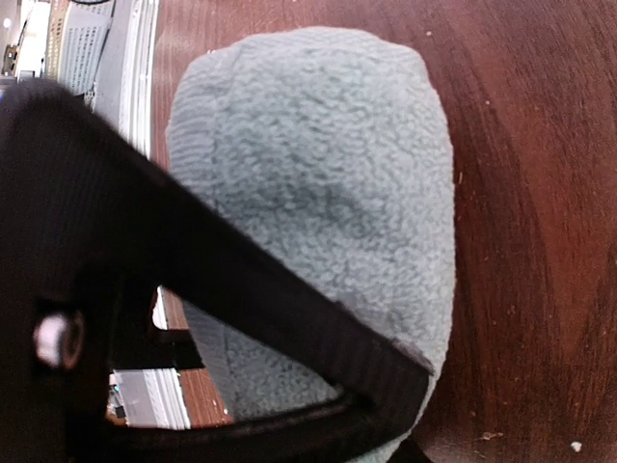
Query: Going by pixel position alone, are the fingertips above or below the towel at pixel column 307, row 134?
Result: below
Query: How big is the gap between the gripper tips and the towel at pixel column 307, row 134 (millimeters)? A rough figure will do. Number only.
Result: 81
